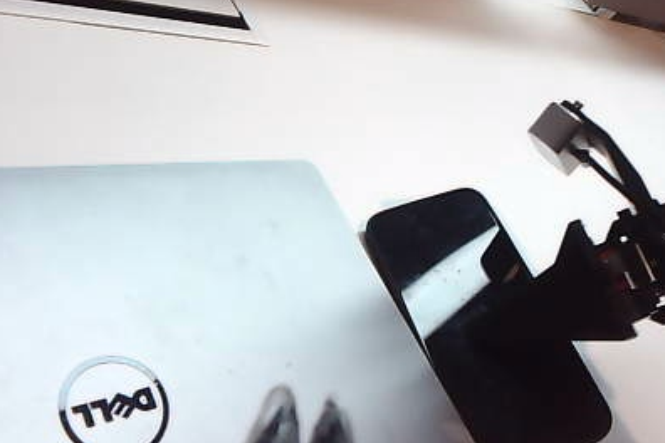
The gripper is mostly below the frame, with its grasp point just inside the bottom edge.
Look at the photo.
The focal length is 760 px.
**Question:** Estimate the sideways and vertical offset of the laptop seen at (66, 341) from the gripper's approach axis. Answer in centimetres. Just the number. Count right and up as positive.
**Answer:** -10.8, -12.8

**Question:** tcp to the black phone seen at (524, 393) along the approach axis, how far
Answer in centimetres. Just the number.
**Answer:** 23.0

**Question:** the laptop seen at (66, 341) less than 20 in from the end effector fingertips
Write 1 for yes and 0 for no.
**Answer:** 1

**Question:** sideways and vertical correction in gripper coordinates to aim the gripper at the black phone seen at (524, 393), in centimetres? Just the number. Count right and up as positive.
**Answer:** +8.6, -25.0

